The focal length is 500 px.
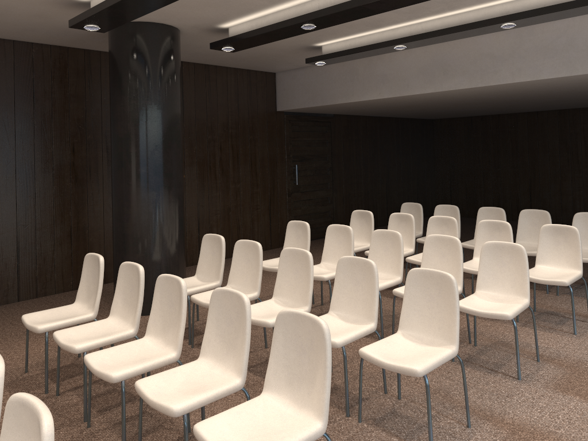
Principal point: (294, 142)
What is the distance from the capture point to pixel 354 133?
10655 millimetres

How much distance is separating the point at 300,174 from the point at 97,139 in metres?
3.96

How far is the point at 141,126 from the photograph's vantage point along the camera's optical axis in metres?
5.40

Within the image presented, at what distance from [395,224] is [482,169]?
650 cm

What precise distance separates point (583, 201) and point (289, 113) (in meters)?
6.47

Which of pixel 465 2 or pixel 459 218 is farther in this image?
pixel 459 218

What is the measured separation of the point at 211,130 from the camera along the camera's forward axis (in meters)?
8.08

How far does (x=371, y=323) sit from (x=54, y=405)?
7.38ft

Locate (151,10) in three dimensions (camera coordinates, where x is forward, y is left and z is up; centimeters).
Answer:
(424, 120, 112)

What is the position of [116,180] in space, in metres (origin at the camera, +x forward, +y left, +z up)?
(5.48, 1.93, -0.41)

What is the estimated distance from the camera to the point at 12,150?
6046 mm

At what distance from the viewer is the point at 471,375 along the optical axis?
372 centimetres

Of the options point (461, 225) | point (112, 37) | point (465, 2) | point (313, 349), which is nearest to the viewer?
point (313, 349)

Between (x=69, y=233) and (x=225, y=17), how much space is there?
137 inches

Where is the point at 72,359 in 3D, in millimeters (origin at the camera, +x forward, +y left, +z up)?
(4234, 1862, -1826)

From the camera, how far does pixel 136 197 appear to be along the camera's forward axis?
5388 mm

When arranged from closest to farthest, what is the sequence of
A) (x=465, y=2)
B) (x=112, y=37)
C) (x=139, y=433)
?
(x=139, y=433)
(x=465, y=2)
(x=112, y=37)

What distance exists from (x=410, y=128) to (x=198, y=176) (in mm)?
6140

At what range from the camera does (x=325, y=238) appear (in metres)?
5.52

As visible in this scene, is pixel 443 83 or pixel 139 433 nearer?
pixel 139 433

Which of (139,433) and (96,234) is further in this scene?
(96,234)

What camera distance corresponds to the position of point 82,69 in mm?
6669

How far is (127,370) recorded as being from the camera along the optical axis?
287 centimetres
